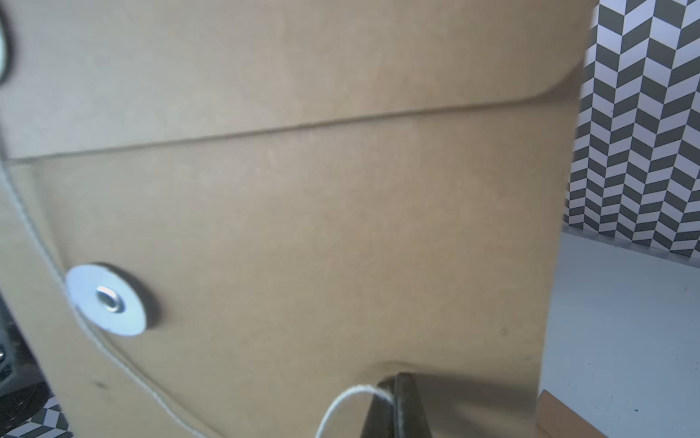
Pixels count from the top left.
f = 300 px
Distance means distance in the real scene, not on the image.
The spot at <374, 157> and the spot at <583, 336> are fifty-three centimetres apart.
The spot at <643, 74> has a depth from the camera of thirty-two centimetres.
For the spot at <49, 152> versus the spot at <583, 336>, the deeper object is the spot at <583, 336>.
The distance between the lens and the spot at <374, 157> is seven centimetres.
